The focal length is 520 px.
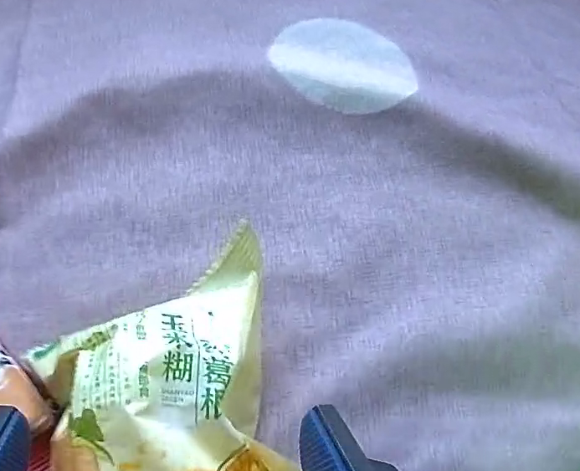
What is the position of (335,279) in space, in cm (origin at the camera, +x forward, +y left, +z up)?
(17.1, -1.5, -1.4)

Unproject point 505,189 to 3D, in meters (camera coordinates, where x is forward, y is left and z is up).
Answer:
(0.199, -0.089, 0.020)

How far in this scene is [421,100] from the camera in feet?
0.713

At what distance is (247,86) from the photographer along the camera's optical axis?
0.687ft

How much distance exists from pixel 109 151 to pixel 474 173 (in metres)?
0.145

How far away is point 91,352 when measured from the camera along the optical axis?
119 mm

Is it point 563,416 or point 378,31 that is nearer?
point 563,416

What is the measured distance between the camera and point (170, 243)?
0.564 ft

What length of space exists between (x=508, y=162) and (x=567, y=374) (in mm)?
88

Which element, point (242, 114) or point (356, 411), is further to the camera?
point (242, 114)

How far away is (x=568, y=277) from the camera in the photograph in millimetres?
182

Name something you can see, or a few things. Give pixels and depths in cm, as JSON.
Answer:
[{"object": "pink bedcover", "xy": [382, 228], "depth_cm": 18.4}]

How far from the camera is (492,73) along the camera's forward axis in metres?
0.239

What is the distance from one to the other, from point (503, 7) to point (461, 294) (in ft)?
0.660

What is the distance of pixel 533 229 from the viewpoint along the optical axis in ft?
0.629

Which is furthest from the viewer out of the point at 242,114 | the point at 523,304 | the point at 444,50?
the point at 444,50

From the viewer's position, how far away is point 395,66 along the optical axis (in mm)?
230

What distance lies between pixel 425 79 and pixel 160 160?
127 mm
